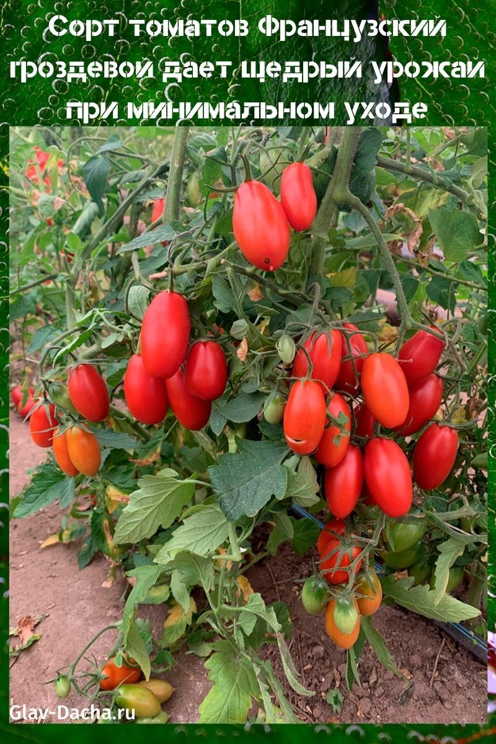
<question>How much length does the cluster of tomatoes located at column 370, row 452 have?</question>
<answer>24.1 centimeters</answer>
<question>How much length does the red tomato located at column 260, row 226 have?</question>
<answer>6.6 centimeters</answer>
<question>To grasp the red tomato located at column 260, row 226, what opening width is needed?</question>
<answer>3.8 centimeters</answer>
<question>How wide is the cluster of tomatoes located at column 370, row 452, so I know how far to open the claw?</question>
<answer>12.9 centimeters</answer>
